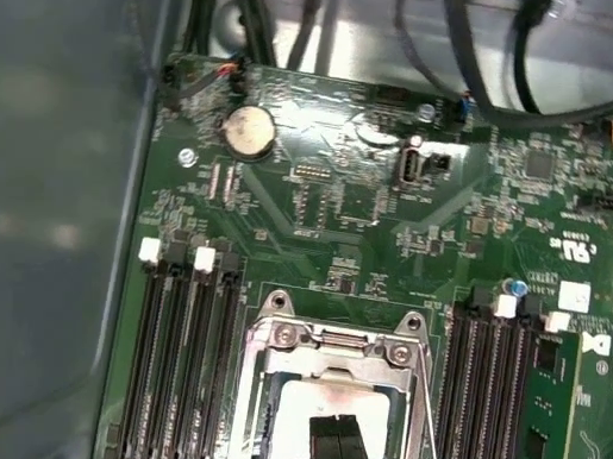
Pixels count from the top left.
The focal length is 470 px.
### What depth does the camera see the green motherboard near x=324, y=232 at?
About 19.5 centimetres.

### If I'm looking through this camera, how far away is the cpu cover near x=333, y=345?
About 18.5 centimetres.

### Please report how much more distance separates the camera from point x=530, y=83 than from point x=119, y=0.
About 6.4 centimetres.

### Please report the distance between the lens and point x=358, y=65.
About 21.7 centimetres.

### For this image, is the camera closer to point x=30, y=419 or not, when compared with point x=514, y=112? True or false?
True.

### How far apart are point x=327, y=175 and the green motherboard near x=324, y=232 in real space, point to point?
About 2.4 centimetres.

